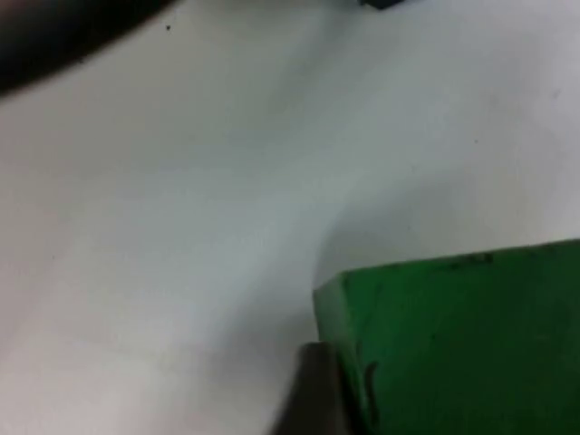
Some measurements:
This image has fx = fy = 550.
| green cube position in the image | (x=452, y=343) |
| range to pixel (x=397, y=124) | 6.3 inches |
